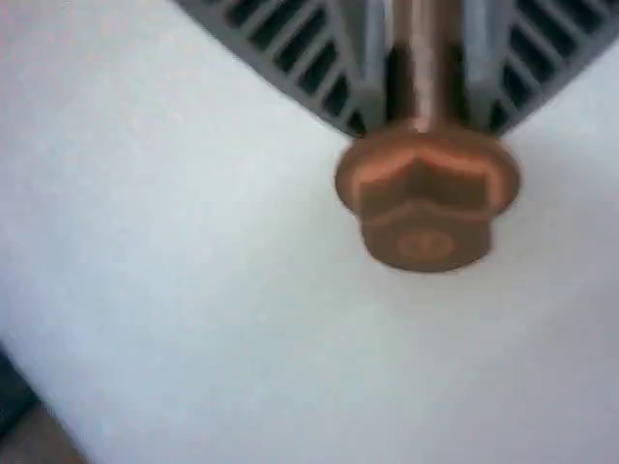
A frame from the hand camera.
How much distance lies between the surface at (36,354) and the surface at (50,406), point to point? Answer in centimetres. ~2.2 centimetres
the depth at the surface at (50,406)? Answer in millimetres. ~156 millimetres
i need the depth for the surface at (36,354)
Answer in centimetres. ~14.8 centimetres
